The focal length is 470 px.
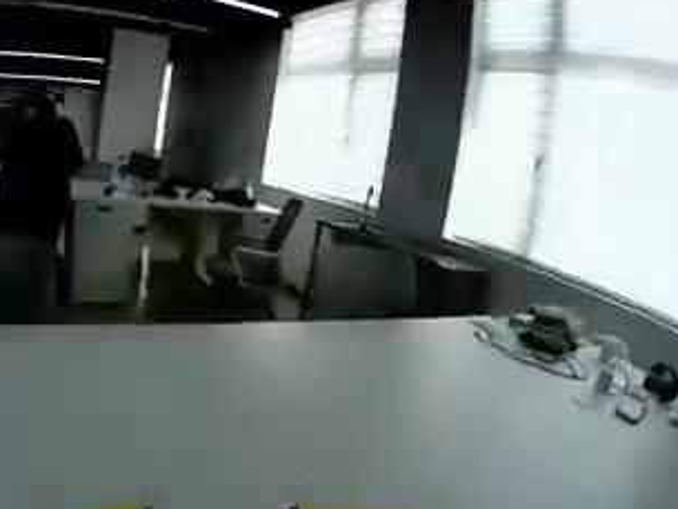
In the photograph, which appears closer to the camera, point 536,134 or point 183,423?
point 183,423

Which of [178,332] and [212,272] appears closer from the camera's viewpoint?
[178,332]

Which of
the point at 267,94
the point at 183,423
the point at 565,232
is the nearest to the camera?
the point at 183,423

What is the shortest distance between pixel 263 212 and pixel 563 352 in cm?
249.3

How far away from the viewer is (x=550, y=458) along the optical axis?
765 millimetres

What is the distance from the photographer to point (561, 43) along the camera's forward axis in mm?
2317

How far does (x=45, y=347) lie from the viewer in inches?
28.21

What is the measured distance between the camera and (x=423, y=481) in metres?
0.627

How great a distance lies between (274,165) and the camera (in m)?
4.536

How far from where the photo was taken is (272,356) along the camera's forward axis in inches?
37.07

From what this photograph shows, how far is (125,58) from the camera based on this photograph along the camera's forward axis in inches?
196.72

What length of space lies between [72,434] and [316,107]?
3897mm

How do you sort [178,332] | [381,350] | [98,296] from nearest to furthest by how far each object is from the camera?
1. [178,332]
2. [381,350]
3. [98,296]

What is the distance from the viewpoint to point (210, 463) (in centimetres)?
55.3

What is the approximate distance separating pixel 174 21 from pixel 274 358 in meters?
5.344

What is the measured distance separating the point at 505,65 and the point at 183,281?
3.092 m

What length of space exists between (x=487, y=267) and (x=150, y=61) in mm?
4742

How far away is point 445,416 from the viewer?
853mm

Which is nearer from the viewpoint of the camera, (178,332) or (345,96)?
(178,332)

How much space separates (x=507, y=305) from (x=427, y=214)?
82.3 centimetres

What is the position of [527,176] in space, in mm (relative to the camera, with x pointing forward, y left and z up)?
(2544, -1107, 455)

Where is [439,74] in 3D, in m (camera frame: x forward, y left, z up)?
(2.978, -0.722, 1.201)

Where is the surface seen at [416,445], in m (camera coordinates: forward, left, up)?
(0.723, -0.140, -0.305)
